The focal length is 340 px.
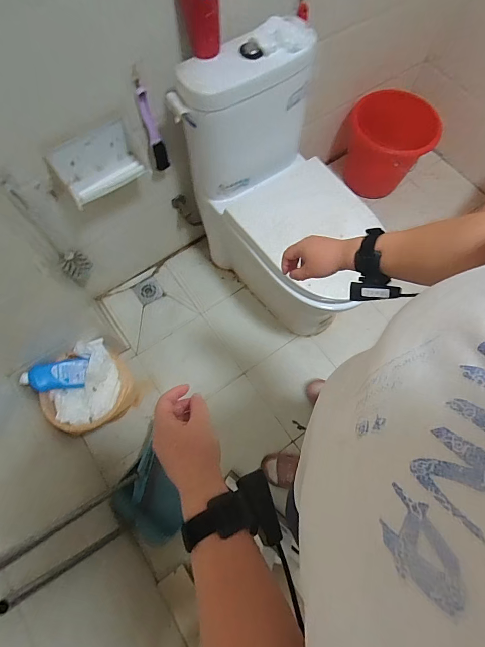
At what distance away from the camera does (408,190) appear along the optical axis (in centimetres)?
164.7

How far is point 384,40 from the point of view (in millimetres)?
1232

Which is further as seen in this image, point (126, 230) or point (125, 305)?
point (125, 305)

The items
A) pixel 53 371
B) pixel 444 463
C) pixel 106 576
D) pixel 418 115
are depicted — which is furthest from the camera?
pixel 418 115

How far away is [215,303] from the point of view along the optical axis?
140.1 cm

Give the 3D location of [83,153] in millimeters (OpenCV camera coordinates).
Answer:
(-399, -425, 841)

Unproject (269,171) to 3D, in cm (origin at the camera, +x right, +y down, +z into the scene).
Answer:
(8.8, -49.8, 109.8)

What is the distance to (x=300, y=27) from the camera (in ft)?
2.632

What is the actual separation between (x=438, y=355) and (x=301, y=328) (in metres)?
1.126

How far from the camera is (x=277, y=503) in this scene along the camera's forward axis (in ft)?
3.785

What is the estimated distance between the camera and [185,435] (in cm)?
36.2

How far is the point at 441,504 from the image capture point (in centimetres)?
16.0

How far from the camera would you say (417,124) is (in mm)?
1545

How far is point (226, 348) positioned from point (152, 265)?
1.564 ft

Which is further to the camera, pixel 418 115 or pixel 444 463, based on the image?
pixel 418 115

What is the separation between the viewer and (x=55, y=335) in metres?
1.178

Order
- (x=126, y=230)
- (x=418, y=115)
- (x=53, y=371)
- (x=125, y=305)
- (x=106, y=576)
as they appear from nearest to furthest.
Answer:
(x=106, y=576)
(x=53, y=371)
(x=126, y=230)
(x=125, y=305)
(x=418, y=115)

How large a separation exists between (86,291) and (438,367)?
1286 mm

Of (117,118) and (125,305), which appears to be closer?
(117,118)

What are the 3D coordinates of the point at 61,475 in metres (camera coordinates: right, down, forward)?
(-0.560, 0.470, 1.038)

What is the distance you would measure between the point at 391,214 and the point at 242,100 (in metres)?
1.170

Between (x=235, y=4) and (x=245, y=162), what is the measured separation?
0.415 m

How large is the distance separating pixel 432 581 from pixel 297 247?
0.473 m
